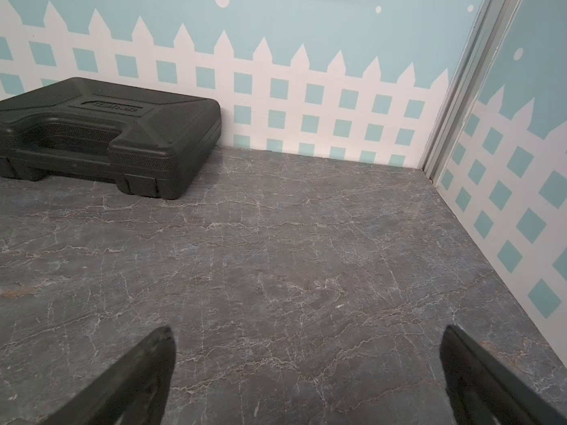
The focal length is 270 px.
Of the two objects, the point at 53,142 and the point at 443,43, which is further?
the point at 443,43

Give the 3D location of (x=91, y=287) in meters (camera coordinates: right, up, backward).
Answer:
(-0.161, -0.058, -0.252)

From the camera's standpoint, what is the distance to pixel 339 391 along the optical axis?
7.92 inches

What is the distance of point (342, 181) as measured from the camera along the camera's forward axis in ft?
1.42

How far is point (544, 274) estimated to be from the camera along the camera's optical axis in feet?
0.96

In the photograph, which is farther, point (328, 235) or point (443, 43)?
point (443, 43)

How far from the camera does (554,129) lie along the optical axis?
28.0 cm

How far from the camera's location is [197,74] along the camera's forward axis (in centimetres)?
43.8

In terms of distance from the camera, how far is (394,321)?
247 millimetres

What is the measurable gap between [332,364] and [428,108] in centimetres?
42.5

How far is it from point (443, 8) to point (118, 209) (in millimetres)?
510

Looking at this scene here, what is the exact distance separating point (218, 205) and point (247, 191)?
48mm

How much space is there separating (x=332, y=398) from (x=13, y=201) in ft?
1.22

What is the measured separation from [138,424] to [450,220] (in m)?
0.41

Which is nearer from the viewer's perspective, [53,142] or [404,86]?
[53,142]

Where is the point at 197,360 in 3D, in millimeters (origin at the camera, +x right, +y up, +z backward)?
(-61, -100, -212)

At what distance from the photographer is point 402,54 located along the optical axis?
40.5 cm

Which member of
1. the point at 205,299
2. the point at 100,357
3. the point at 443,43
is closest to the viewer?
the point at 100,357

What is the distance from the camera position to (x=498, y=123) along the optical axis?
1.183 ft

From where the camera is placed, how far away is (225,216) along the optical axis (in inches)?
13.19

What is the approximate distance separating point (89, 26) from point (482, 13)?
58.2cm

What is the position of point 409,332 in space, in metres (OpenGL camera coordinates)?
(0.113, -0.099, -0.239)

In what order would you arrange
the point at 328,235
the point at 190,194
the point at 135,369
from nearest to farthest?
the point at 135,369 → the point at 328,235 → the point at 190,194
